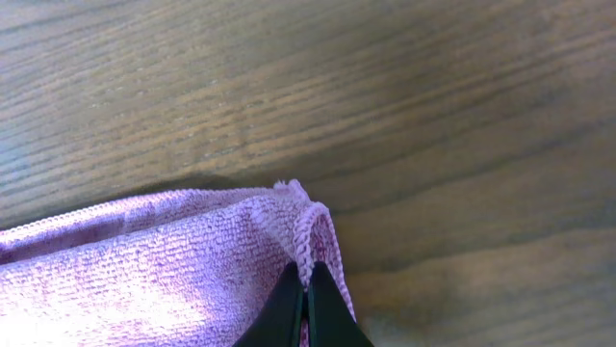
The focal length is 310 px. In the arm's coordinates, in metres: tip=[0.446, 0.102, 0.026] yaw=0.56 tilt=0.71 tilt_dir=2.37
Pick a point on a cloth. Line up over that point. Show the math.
Cloth: at (165, 260)
Going straight down, the gripper lands at: (304, 287)
Gap right in the image ≈ -0.060 m
Gap up in the image ≈ 0.007 m
Image right, in the arm's axes = (cos(yaw), sin(yaw)) = (cos(0.56), sin(0.56)) = (0.847, 0.531)
Image up, in the arm's axes = (-sin(yaw), cos(yaw)) = (-0.531, 0.847)
Move = gap right × image right + gap up × image up = -0.060 × (0.847, 0.531) + 0.007 × (-0.531, 0.847) = (-0.055, -0.026) m
Target = tip + move = (0.446, 0.102) + (-0.055, -0.026) = (0.391, 0.076) m
Length of the move = √((-0.055)² + (-0.026)²) = 0.061 m
Lined up already (within 0.02 m)? 0.061 ≥ 0.02, so no
